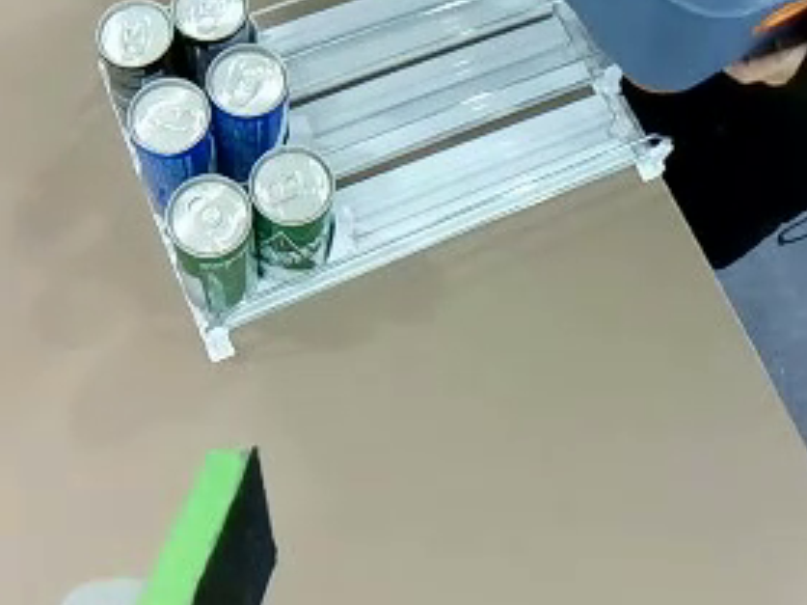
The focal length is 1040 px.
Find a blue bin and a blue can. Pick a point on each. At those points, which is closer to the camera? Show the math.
Blue bin: pixel (675, 27), depth ≈ 55.8 cm
Blue can: pixel (250, 91), depth ≈ 63.2 cm
Depths: 55.8 < 63.2
Closer to the camera: blue bin
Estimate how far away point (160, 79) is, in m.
0.62
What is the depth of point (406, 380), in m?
0.73
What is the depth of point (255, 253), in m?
0.69
